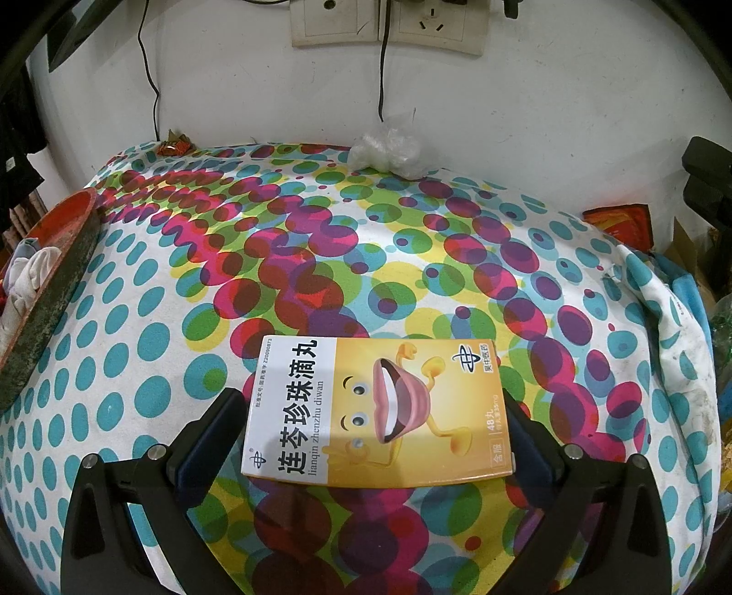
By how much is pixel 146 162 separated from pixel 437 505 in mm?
499

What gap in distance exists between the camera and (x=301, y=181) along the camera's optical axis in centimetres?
21.1

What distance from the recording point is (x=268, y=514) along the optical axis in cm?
8.3

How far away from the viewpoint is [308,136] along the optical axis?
25.1cm

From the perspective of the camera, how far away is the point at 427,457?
72 millimetres

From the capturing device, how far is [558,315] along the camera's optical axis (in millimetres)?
136

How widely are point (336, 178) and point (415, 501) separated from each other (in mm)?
224

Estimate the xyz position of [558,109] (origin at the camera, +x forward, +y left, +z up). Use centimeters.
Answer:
(14.1, -15.4, 16.1)

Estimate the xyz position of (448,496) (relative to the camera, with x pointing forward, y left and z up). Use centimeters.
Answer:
(8.8, -3.2, -7.1)

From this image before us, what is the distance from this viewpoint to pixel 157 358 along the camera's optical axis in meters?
0.119

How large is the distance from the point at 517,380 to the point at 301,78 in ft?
0.979

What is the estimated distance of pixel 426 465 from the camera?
7.1 cm

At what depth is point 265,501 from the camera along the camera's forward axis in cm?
8.6

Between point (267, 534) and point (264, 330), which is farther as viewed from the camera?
point (264, 330)

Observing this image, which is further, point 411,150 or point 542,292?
point 411,150

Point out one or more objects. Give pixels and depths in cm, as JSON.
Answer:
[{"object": "dotted counter", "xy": [137, 343], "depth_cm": 12.3}, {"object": "yellow medicine box", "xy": [375, 412], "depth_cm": 8.0}]

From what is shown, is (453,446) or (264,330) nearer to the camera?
(453,446)

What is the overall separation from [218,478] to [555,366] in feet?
0.540
